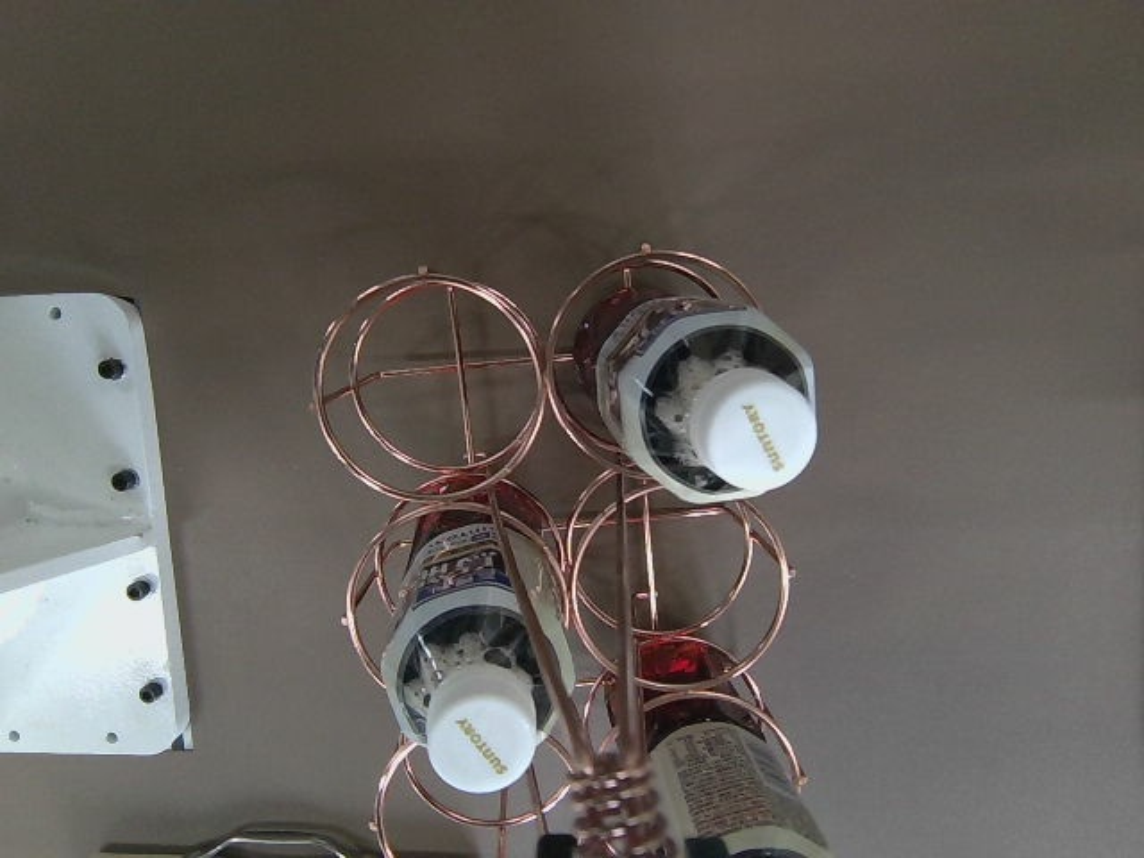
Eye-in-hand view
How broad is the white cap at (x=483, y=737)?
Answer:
About 3.1 centimeters.
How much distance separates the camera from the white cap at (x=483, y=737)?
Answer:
About 23.7 centimeters.
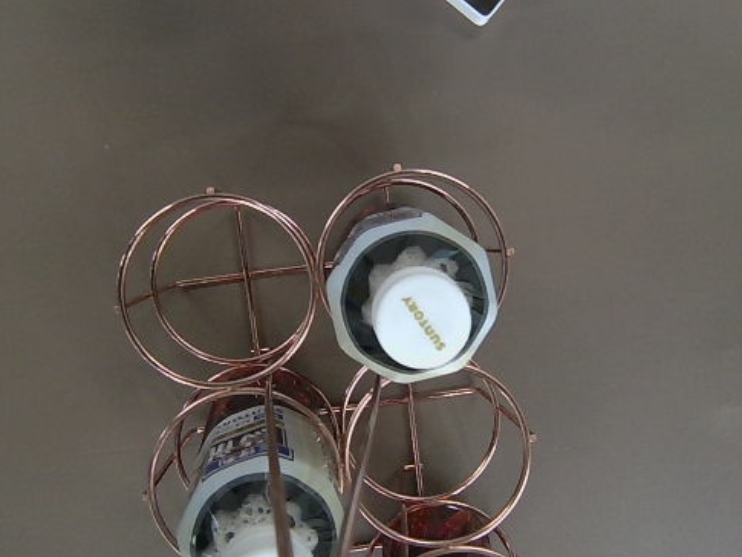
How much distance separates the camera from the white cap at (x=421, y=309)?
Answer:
About 24.1 centimeters.
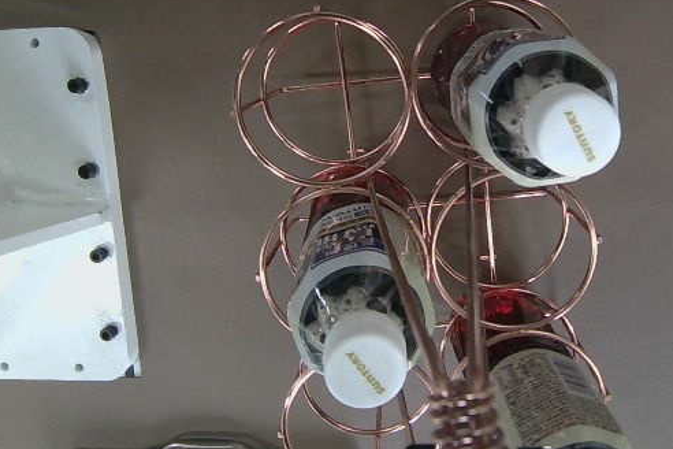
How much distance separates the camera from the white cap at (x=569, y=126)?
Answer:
About 23.1 centimeters.
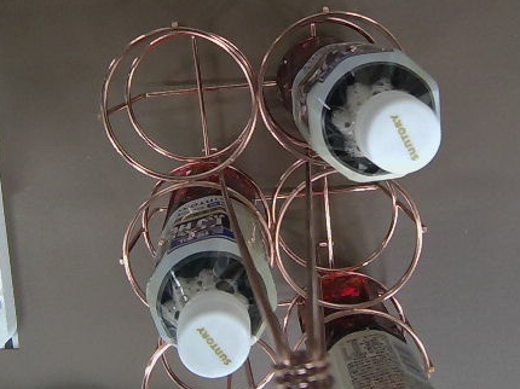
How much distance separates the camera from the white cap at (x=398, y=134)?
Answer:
About 23.0 centimeters.
